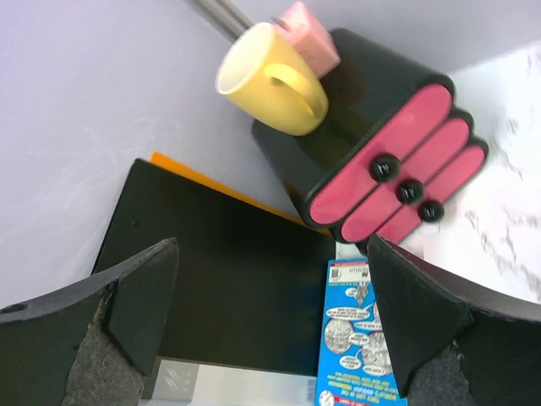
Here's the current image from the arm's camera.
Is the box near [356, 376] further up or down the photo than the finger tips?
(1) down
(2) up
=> (1) down
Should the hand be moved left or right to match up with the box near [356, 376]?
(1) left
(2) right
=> (2) right
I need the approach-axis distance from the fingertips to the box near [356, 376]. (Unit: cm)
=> 1.1cm
